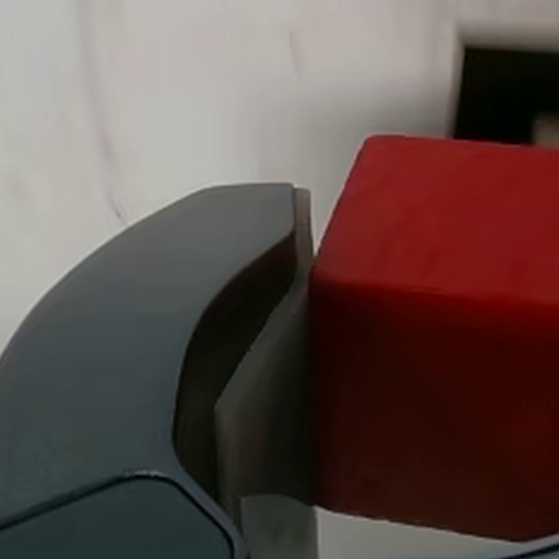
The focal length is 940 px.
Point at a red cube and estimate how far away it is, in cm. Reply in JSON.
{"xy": [487, 331], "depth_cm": 10.6}
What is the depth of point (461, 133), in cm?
20.0
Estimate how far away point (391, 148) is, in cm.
13.2
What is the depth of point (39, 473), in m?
0.08
